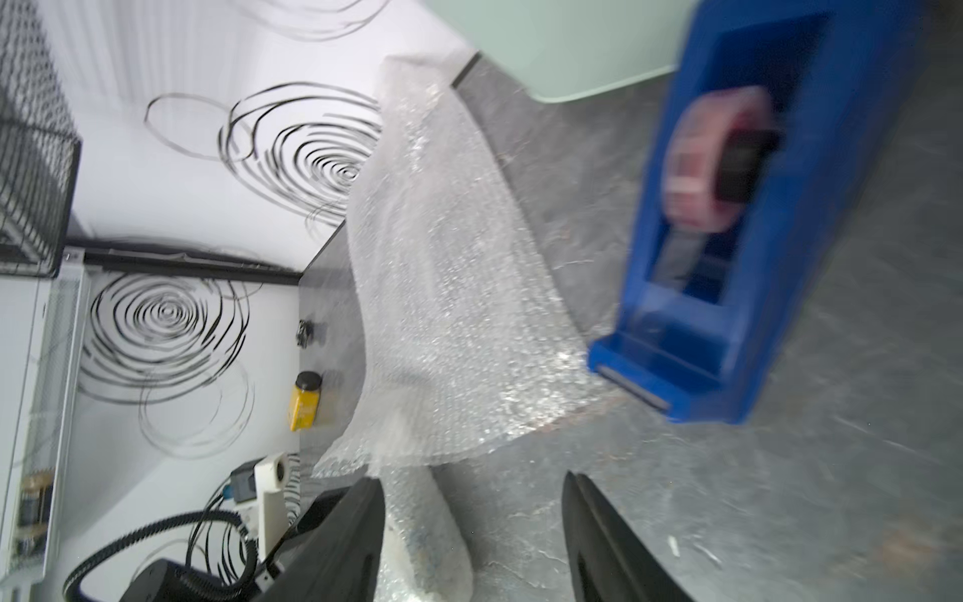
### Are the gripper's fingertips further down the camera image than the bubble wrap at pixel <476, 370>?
yes

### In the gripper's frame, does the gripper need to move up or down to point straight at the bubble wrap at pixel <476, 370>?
down

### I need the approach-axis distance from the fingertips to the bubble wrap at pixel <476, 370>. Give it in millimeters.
190 millimeters

